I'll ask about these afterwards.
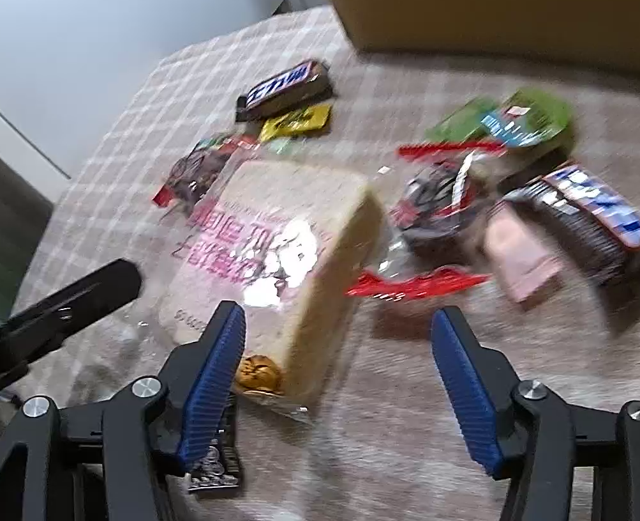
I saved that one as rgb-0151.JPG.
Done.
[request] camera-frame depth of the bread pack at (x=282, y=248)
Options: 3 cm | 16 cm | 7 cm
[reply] 16 cm
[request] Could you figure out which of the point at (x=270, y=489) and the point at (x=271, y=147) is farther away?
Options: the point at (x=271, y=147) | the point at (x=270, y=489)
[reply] the point at (x=271, y=147)
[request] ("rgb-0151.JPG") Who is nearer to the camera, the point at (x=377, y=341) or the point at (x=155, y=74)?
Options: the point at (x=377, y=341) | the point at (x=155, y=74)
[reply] the point at (x=377, y=341)
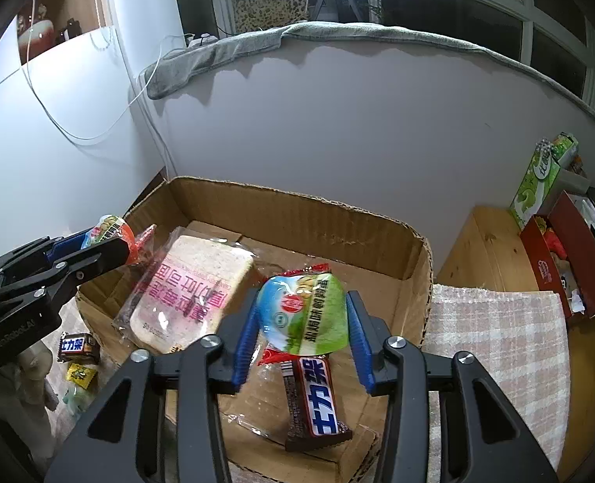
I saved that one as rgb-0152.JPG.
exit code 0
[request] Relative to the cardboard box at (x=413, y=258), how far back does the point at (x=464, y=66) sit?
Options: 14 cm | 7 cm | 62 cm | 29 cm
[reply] 14 cm
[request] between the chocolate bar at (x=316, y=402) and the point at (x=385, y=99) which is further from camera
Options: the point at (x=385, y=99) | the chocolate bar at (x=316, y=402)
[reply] the point at (x=385, y=99)
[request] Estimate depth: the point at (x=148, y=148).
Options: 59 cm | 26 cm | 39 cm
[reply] 59 cm
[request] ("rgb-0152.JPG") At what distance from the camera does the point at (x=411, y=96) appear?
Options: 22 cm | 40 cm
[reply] 40 cm
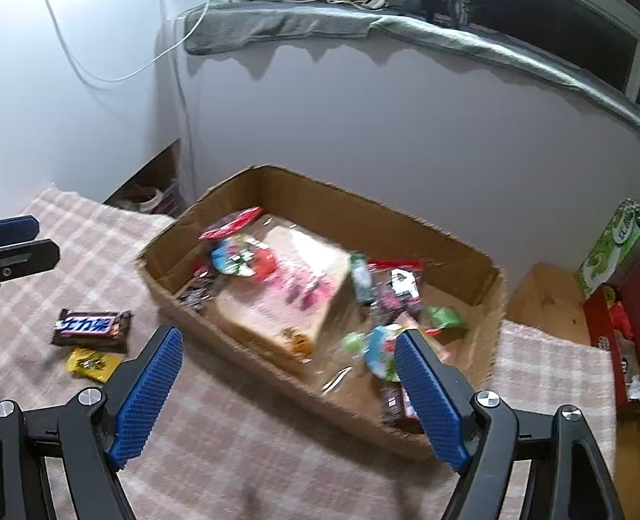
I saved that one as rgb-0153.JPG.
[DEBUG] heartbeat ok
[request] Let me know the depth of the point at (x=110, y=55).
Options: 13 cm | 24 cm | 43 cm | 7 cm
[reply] 43 cm
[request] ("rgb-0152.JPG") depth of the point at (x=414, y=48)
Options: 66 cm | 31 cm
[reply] 31 cm
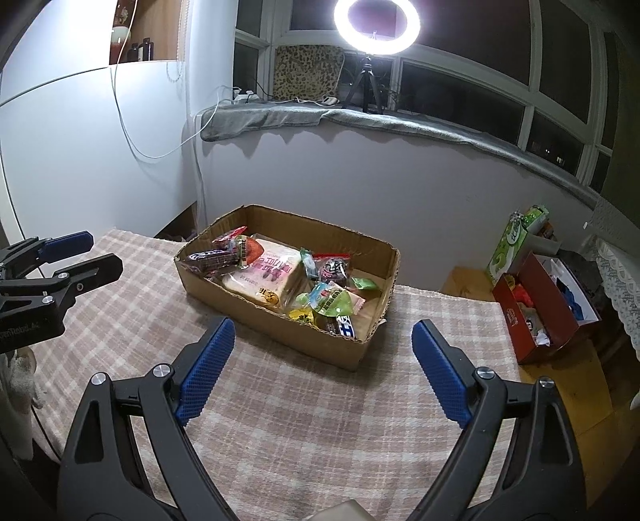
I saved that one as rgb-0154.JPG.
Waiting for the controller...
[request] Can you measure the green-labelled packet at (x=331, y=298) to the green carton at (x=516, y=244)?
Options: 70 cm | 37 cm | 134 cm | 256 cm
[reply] 70 cm
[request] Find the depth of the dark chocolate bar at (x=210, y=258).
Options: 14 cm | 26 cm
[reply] 26 cm
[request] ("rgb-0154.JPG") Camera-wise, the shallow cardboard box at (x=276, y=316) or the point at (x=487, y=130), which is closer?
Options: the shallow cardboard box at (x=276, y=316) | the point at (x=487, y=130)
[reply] the shallow cardboard box at (x=276, y=316)
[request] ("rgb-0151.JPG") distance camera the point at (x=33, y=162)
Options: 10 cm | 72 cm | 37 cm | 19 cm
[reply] 37 cm
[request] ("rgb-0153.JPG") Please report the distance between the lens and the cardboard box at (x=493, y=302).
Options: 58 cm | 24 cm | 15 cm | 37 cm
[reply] 24 cm
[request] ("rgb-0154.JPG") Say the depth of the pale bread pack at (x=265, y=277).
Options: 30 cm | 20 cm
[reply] 30 cm
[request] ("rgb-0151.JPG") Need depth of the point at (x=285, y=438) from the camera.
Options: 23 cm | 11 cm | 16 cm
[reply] 16 cm
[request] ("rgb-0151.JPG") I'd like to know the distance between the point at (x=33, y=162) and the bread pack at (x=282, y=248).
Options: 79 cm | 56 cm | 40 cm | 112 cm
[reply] 40 cm
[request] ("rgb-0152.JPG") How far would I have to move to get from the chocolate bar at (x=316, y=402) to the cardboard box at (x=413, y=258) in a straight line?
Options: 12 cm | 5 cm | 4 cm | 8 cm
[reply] 12 cm
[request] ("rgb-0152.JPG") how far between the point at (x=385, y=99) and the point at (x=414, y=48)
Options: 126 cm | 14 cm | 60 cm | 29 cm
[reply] 14 cm
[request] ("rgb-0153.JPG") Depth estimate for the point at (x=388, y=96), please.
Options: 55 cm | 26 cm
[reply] 55 cm
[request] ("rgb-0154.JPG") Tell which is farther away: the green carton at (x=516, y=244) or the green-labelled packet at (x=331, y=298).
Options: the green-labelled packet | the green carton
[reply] the green carton
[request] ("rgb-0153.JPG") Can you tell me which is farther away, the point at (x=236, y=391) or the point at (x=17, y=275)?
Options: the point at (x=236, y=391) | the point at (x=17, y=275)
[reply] the point at (x=236, y=391)
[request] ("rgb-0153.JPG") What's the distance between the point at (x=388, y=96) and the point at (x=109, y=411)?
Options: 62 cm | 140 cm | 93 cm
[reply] 62 cm
